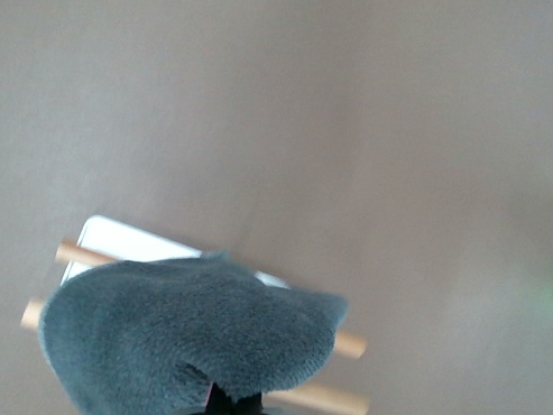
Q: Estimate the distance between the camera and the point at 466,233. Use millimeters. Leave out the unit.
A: 513
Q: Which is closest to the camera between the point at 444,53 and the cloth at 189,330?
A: cloth at 189,330
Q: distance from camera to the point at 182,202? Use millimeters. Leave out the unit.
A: 408
